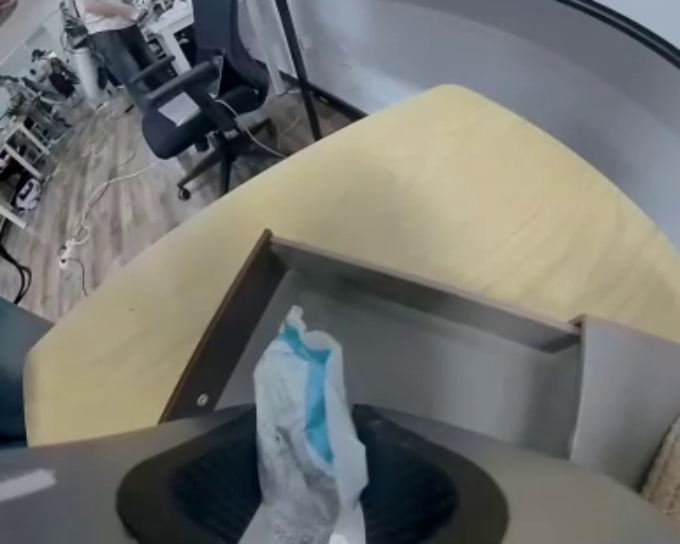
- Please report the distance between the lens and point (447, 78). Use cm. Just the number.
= 73.5
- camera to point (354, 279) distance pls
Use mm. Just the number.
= 161
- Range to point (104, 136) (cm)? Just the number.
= 239.7
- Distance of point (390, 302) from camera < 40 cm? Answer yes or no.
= Yes
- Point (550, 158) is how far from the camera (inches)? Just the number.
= 8.1
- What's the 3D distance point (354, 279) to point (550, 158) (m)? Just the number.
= 0.225
